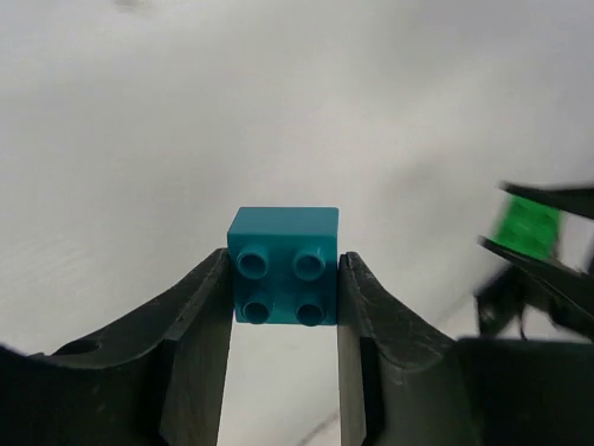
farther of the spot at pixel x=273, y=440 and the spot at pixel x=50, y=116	the spot at pixel x=273, y=440
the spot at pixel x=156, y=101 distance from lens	29.4 cm
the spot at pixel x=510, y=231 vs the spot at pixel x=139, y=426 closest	the spot at pixel x=139, y=426
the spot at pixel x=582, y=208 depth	26.0 cm
